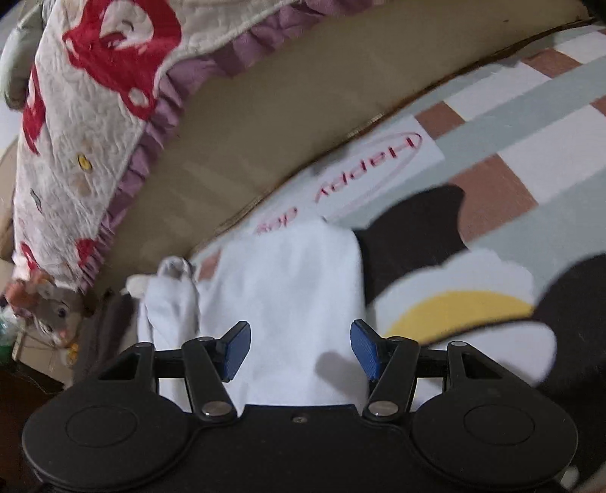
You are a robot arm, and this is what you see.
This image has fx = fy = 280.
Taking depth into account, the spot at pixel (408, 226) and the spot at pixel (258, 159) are 27.4 cm apart.
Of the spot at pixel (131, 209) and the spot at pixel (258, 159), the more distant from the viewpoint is the spot at pixel (131, 209).
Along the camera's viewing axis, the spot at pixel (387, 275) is 22.2 cm out.
